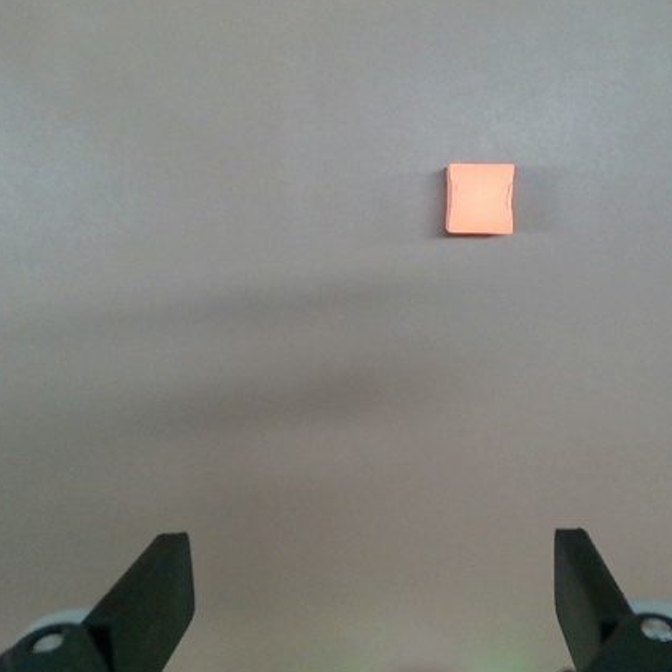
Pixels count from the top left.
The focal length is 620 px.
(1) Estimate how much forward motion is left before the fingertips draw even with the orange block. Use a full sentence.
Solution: The orange block lies ahead of the gripper tips, along the gripper axis, by 0.418 m.
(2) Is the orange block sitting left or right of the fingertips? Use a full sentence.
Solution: Relative to the end effector, the orange block falls on the right.
